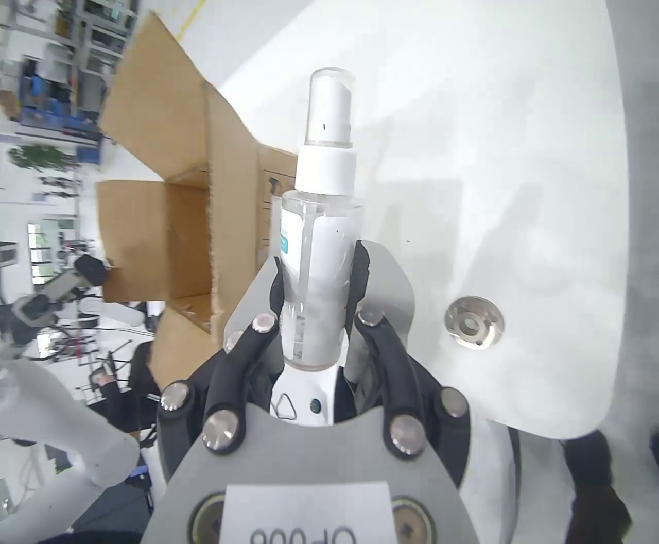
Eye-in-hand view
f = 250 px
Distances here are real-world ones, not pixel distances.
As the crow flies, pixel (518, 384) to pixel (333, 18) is 0.53 meters.
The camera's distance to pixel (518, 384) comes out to 0.24 meters.
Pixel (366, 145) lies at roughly 0.34 meters from the camera.
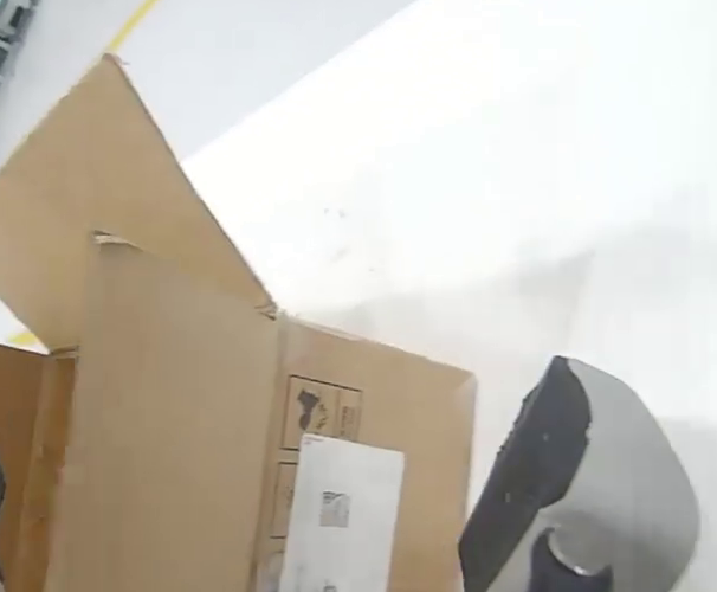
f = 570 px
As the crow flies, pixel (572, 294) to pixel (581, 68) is 0.13 meters.
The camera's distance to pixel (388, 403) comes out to 0.29 meters.
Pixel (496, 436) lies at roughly 0.34 meters from the camera.
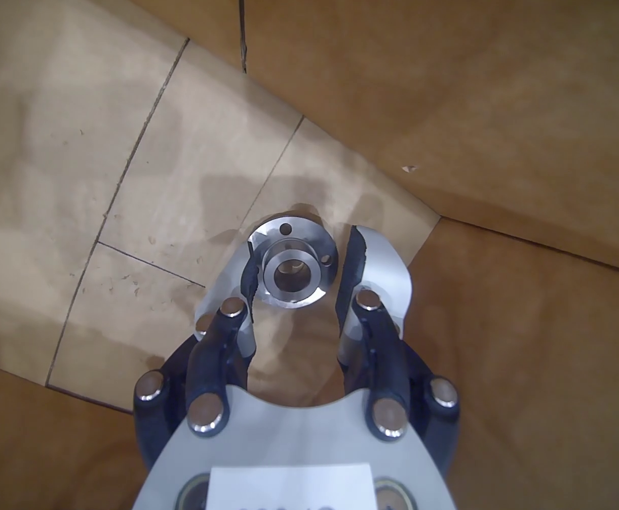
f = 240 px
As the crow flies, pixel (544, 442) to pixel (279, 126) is 0.17 meters.
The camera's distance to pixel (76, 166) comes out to 0.11 meters.
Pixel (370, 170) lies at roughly 0.14 meters from the camera.
